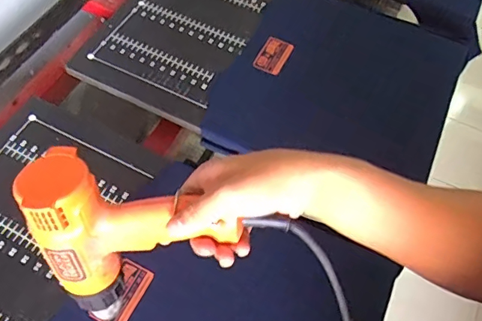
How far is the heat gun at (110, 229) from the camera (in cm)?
43.0
